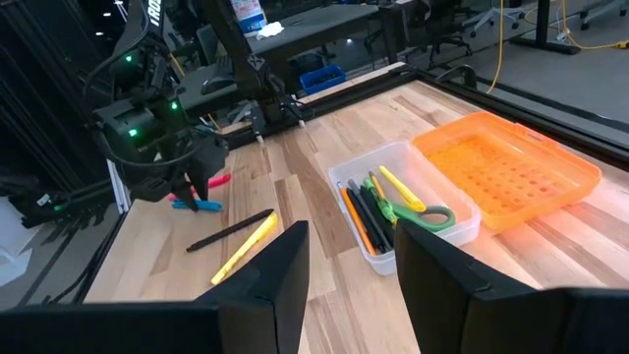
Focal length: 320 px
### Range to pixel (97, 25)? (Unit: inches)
Somewhere near 118.5 in.

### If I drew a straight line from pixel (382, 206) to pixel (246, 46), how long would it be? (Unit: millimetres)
It comes to 463 mm.

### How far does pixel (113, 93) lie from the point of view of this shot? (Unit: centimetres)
Maybe 45.4 cm.

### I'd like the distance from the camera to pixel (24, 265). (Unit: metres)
Roughly 2.419 m from the viewpoint.

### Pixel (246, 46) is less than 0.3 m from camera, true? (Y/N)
N

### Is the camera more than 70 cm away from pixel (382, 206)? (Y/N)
N

